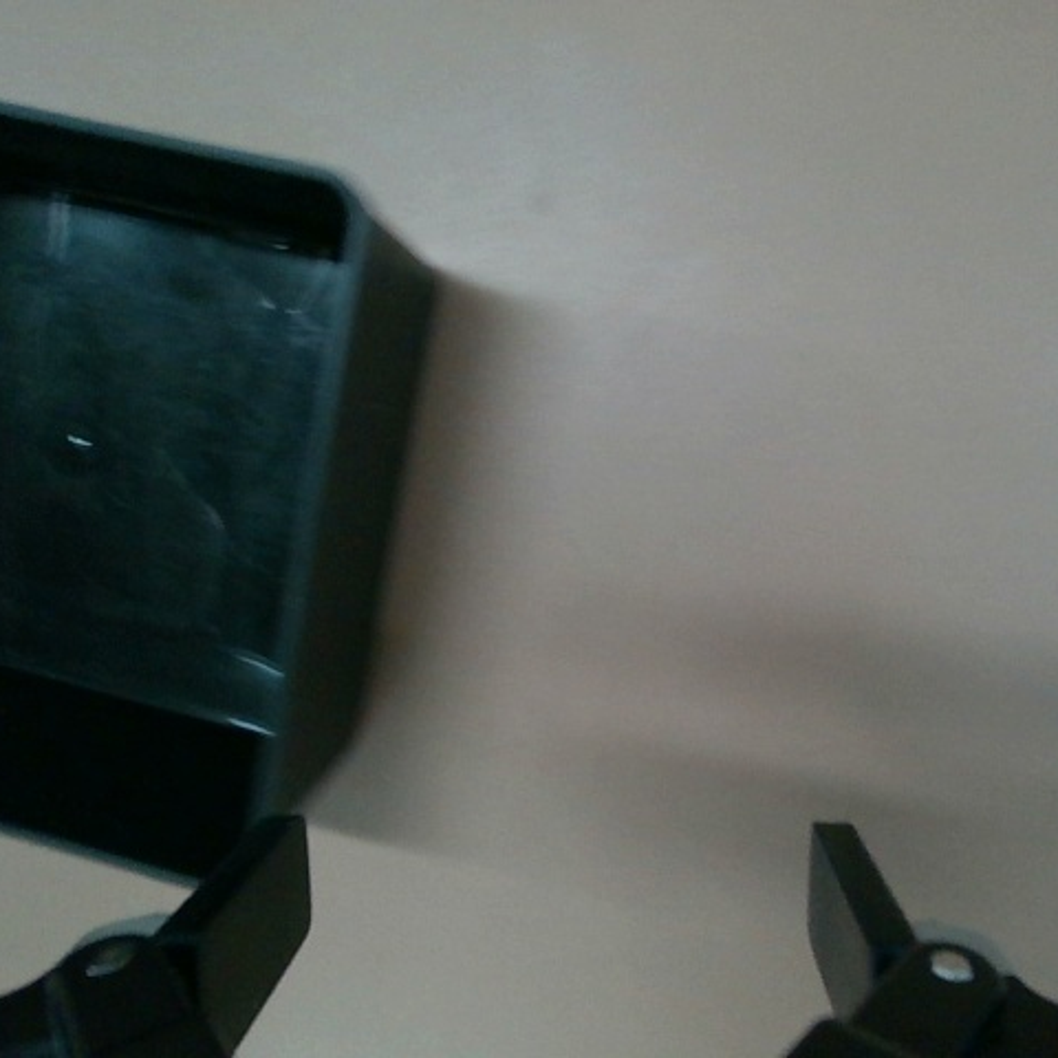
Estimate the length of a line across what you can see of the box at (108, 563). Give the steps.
Real size ≈ 24.4 cm
Opposite edges: (60, 838), (182, 144)
Apparent size = √((182 - 60)² + (838 - 144)²) = 705 px
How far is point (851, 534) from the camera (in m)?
0.348
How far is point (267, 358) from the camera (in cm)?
36.0
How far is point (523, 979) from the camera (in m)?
0.383
